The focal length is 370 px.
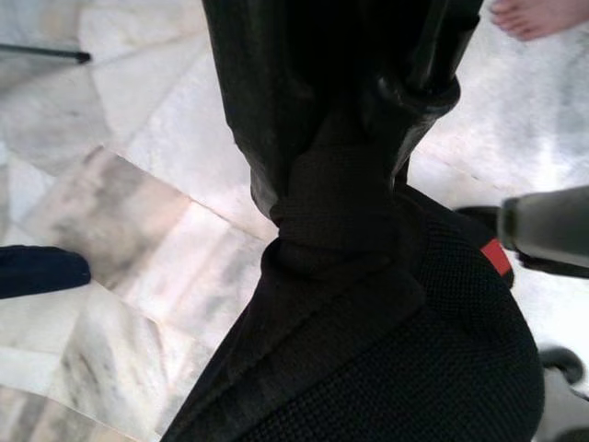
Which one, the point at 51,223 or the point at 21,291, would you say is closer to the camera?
the point at 21,291

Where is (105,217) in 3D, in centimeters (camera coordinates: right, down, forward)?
(-45.5, -2.5, 88.4)

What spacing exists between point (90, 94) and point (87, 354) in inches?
25.14

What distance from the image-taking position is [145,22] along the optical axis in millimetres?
865

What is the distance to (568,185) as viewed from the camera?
63.7 centimetres

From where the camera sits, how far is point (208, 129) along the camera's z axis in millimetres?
817

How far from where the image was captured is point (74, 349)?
0.91m

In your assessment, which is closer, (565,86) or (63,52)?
(565,86)

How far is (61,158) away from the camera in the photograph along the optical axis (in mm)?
920

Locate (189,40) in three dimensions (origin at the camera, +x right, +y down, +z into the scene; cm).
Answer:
(-24.0, -42.9, 83.6)

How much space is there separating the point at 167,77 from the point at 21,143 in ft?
1.47

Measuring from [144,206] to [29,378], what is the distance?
1.814 ft

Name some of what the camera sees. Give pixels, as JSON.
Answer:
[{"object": "black cloth", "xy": [350, 231]}]

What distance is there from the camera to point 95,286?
89.0 cm

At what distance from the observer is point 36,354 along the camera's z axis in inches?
36.86

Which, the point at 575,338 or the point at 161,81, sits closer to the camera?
the point at 575,338

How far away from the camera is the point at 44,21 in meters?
0.94

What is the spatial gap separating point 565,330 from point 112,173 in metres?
0.99
